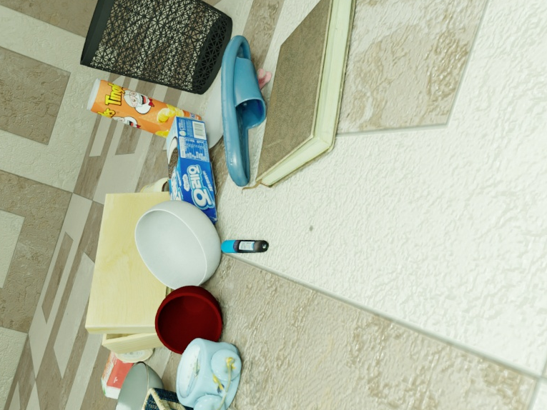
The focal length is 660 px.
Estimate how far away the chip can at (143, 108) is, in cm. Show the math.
Opposite edges: (95, 81), (200, 119)
Actual size across the line of sight: about 21.3 cm
Apparent size = sqrt((200 - 95)^2 + (119 - 81)^2) = 112 px
Distance = focal length * actual size / apparent size = 660 * 21.3 / 112 = 125.5 cm
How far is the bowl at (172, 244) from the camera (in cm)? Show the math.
Opposite edges: (175, 200), (175, 289)
Actual size across the line of sight: about 13.0 cm
Apparent size = 289 - 200 = 89 px
Distance = focal length * actual size / apparent size = 660 * 13.0 / 89 = 96.4 cm
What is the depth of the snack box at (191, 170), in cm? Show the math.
Opposite edges: (202, 121), (211, 222)
Actual size across the line of sight: about 16.4 cm
Apparent size = sqrt((211 - 202)^2 + (222 - 121)^2) = 101 px
Distance = focal length * actual size / apparent size = 660 * 16.4 / 101 = 107.2 cm
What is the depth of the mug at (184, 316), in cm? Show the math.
Opposite edges: (154, 320), (223, 320)
Actual size across the line of sight: about 9.2 cm
Apparent size = 223 - 154 = 69 px
Distance = focal length * actual size / apparent size = 660 * 9.2 / 69 = 88.0 cm
